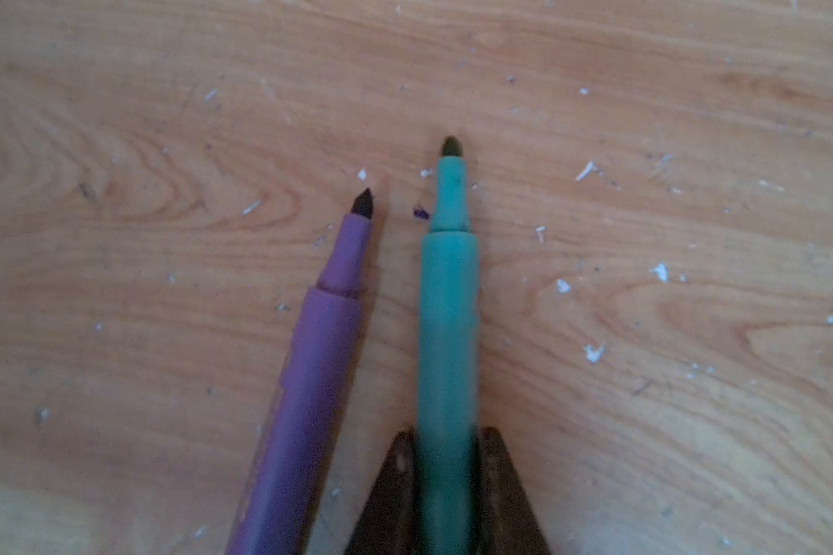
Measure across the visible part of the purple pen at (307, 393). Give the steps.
Actual span ≈ 1.5 cm
Edge pixels: (279, 385), (337, 403)
Span in the image = √((337 - 279)² + (403 - 385)²) = 61 px
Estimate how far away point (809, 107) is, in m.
0.113
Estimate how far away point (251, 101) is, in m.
0.118
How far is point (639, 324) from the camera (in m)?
0.104
